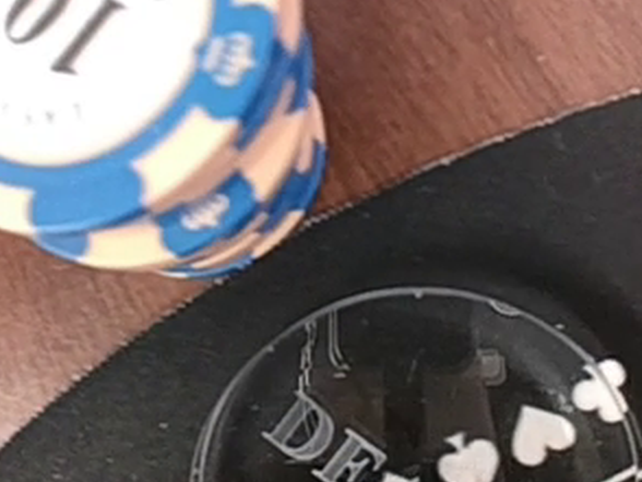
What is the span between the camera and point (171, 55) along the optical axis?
2.42 inches

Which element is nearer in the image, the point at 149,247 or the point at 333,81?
the point at 149,247

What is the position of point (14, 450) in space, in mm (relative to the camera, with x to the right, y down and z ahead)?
(-49, 34, 108)

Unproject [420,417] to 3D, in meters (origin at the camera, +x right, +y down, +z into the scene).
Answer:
(0.013, 0.024, 0.099)

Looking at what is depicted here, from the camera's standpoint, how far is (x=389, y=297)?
0.339 ft

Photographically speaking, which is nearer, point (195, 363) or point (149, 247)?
point (149, 247)

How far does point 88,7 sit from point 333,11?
59 millimetres

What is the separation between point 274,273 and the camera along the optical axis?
0.356ft

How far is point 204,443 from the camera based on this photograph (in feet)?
0.33

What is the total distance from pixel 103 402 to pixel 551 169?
3.00 inches

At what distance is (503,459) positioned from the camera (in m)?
0.10

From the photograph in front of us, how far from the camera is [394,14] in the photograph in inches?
4.48

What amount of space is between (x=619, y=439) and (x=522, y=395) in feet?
0.05

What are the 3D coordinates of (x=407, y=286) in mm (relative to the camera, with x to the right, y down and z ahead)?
(12, 7, 106)

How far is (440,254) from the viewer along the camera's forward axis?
10.7 centimetres

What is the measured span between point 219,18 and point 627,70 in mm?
76

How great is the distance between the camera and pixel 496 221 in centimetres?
10.7

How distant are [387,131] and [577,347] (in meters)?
0.04

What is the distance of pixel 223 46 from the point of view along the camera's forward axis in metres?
0.06

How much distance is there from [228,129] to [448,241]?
0.176 feet

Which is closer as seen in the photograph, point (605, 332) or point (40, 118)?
point (40, 118)
